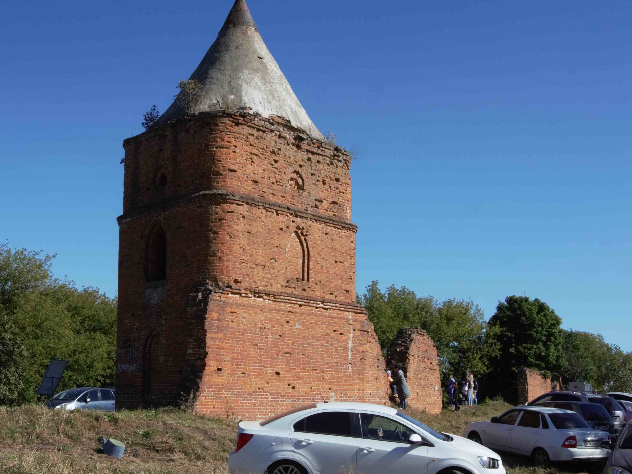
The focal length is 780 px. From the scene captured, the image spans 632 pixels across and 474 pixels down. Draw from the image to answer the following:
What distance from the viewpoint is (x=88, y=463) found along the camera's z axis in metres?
10.7

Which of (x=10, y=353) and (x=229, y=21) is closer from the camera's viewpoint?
(x=229, y=21)

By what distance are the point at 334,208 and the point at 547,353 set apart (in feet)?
147

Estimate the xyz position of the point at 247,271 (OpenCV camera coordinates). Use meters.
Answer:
(-1.70, 0.86, 19.02)

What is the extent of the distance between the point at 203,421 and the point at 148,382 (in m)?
3.36

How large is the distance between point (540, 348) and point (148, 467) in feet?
179

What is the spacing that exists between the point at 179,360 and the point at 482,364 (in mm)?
44826

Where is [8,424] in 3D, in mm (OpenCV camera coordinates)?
(-5715, 3481, 13977)

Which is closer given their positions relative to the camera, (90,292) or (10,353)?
(10,353)

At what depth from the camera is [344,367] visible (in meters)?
21.0

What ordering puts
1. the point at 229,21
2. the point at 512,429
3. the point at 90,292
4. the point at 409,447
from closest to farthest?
the point at 409,447
the point at 512,429
the point at 229,21
the point at 90,292

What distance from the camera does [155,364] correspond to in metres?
19.1

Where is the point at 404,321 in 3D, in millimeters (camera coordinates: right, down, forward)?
(6472, 6255, 57860)

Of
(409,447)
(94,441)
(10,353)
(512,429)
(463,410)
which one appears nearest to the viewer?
(409,447)

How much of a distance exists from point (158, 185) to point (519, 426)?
10603 millimetres

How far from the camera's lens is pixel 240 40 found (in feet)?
72.9

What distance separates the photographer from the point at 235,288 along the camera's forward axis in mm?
18659

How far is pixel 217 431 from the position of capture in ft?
50.6

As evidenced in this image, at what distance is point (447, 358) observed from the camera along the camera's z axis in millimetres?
58991

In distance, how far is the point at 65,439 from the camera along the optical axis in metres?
13.5

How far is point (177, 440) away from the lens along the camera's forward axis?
14.2 meters

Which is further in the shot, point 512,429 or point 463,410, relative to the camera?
point 463,410

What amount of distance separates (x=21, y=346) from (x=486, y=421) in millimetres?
24777
